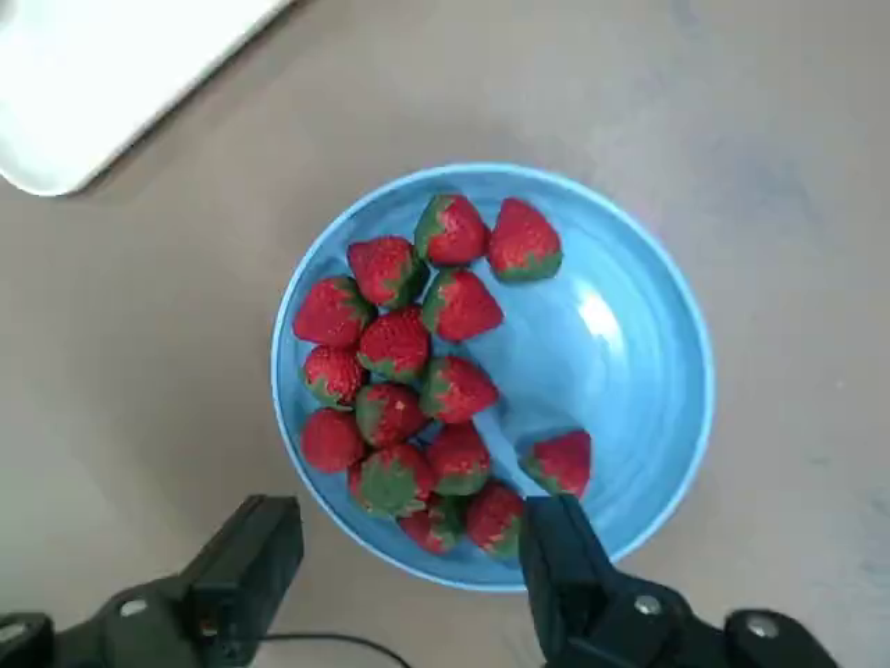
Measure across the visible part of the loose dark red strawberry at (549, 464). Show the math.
True span ≈ 3.1 cm
Edges: (522, 464), (591, 464)
Apparent span = 591 - 522 = 69 px
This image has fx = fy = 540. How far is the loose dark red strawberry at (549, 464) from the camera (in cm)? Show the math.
Distance = focal length × true span / apparent span = 540 × 3.1 / 69 = 24.3 cm
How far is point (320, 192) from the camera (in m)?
0.261
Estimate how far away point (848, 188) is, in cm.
21.9
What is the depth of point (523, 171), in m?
0.215
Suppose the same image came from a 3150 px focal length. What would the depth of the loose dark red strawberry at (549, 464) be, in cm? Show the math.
Distance = focal length × true span / apparent span = 3150 × 3.1 / 69 = 141.5 cm
